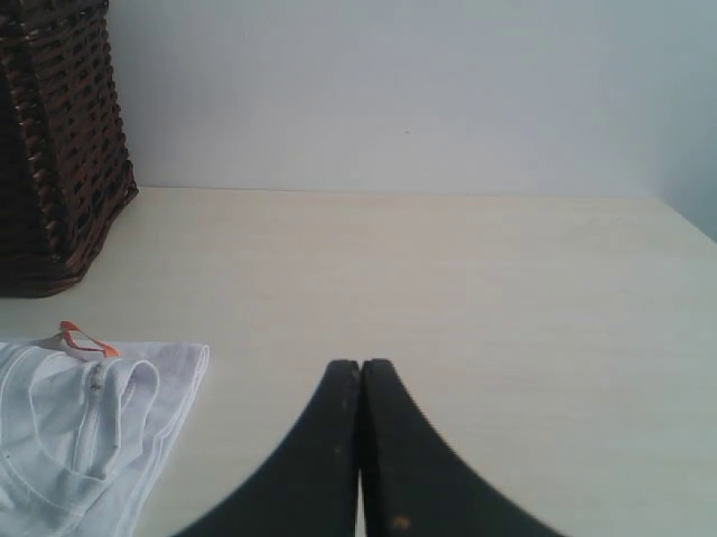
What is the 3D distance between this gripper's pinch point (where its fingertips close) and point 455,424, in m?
0.26

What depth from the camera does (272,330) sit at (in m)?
0.43

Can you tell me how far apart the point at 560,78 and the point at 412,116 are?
0.532 feet

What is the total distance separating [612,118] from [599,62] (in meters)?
0.07

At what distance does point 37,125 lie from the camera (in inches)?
16.11

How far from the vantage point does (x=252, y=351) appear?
410 millimetres

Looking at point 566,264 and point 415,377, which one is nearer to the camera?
point 415,377

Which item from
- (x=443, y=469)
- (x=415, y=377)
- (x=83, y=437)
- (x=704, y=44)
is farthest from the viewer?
(x=704, y=44)

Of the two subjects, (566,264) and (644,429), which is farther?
(566,264)

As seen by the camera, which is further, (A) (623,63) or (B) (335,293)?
(A) (623,63)

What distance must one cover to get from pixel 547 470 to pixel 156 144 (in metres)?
0.52

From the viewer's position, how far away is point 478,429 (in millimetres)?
357

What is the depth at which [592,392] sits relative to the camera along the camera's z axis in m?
0.39

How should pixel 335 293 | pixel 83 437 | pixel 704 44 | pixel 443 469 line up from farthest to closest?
1. pixel 704 44
2. pixel 335 293
3. pixel 83 437
4. pixel 443 469

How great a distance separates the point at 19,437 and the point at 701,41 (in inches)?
27.40

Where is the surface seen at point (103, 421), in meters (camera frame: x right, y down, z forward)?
(-0.155, 0.107, 0.344)

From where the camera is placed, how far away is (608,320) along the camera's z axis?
46.6 centimetres

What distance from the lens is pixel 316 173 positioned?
65.4 centimetres

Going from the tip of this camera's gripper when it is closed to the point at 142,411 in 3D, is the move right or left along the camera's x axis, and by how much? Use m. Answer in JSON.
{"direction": "left", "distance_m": 0.137}

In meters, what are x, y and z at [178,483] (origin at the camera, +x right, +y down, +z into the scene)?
(-0.099, 0.133, 0.313)

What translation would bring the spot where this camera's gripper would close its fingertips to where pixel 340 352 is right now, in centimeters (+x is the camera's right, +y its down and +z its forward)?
(-1.3, 4.5, 29.3)

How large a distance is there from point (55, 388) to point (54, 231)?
0.468ft

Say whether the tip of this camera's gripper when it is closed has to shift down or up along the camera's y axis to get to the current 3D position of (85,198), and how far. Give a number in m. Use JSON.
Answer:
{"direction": "up", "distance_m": 0.076}

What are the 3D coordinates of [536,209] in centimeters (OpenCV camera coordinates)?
(21.2, -4.4, 64.5)

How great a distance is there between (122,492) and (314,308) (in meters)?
0.20

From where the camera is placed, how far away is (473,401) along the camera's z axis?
1.242ft

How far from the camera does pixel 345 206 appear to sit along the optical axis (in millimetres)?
631
